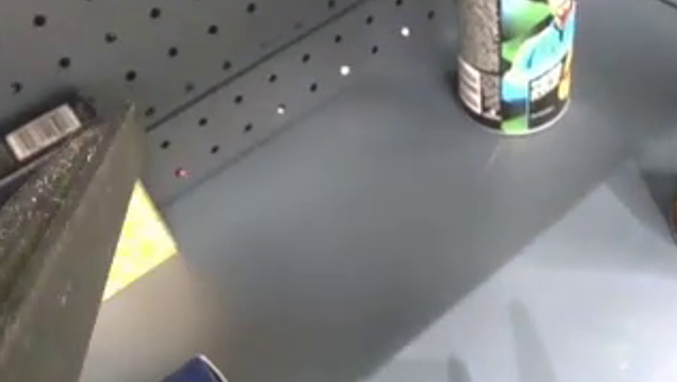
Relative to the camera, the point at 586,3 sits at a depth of 49.1 centimetres.
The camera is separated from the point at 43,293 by 8.4 centimetres.
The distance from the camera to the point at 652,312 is 33.1 centimetres.
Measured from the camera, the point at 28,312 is 8.1 centimetres away.
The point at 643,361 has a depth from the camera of 31.7 centimetres.
